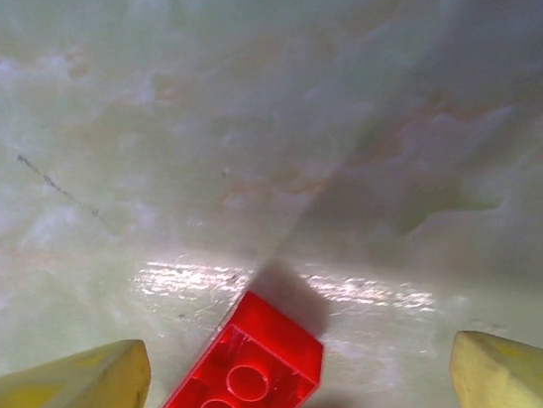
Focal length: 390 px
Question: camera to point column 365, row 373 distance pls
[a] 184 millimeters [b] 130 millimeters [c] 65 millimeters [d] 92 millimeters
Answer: b

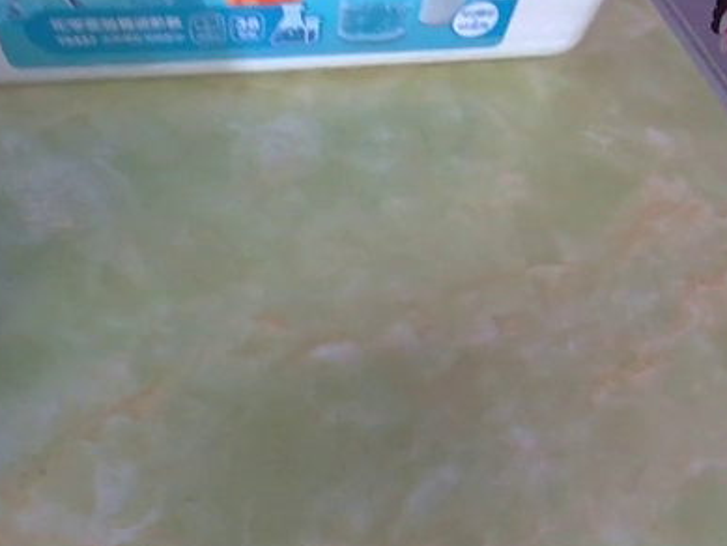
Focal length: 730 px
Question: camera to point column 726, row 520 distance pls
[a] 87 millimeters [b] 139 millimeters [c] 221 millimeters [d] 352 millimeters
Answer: c

